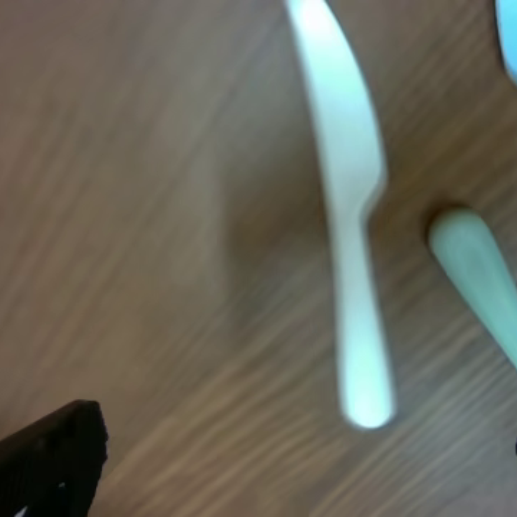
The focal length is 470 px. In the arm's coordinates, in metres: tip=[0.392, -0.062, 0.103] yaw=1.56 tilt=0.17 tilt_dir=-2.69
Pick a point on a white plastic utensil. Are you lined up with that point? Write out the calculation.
White plastic utensil: pixel (348, 141)
Where the gripper would land: (324, 271)
Gap right in the image ≈ 0.008 m
Gap up in the image ≈ 0.054 m
Image right, in the arm's axes = (cos(yaw), sin(yaw)) = (cos(1.56), sin(1.56)) = (0.011, 1.000)
Image up, in the arm's axes = (-sin(yaw), cos(yaw)) = (-1.000, 0.011)
Move = gap right · image right + gap up · image up = 0.008 · (0.011, 1.000) + 0.054 · (-1.000, 0.011) = (-0.054, 0.009) m
New position = tip + move = (0.392, -0.062) + (-0.054, 0.009) = (0.338, -0.053) m
Distance to move = √((-0.054)² + 0.009²) = 0.055 m
Lined up (within 0.02 m)? 0.055 ≥ 0.02, so no
